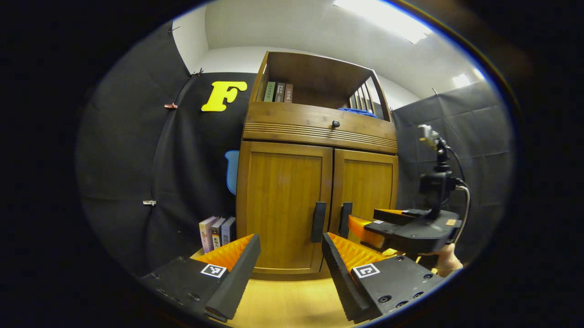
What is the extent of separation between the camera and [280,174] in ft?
1.40

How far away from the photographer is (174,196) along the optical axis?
0.69 m

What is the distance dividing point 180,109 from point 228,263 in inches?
44.47

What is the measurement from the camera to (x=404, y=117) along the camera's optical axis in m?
1.06

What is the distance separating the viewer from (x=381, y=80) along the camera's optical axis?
154.8cm

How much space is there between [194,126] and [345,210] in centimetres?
99.1

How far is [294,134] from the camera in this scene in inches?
17.52

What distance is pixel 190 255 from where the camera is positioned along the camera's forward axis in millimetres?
642

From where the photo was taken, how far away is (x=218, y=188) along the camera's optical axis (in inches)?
31.42

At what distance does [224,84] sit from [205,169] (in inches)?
29.04

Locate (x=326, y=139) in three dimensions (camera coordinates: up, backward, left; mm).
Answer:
(99, -452, -115)

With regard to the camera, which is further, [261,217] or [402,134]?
[402,134]

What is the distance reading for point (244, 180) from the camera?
405mm

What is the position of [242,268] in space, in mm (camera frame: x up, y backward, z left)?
(-88, -81, 37)

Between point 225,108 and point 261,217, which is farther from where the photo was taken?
point 225,108

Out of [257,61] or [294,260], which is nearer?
[294,260]

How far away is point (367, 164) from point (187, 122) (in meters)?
1.06

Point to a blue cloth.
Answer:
(360, 111)
